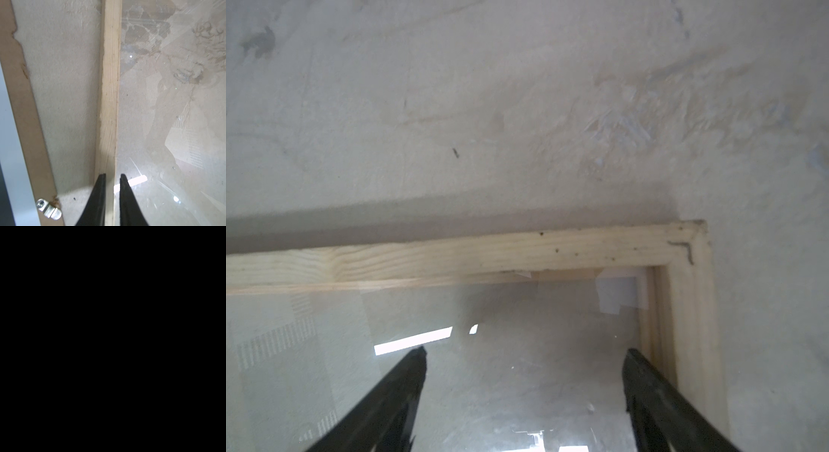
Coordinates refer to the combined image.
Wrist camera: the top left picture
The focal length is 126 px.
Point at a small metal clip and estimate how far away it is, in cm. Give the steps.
Location: (48, 209)
Edges: (35, 202), (60, 217)
Span in pixels = √((60 - 35)² + (217 - 202)²) = 29 px
Real span ≈ 2.4 cm
Distance from the camera = focal length · real span / span in pixels = 126 · 2.4 / 29 = 10.4 cm
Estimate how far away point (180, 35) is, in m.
0.153
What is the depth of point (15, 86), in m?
0.105
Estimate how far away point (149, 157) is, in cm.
13.6
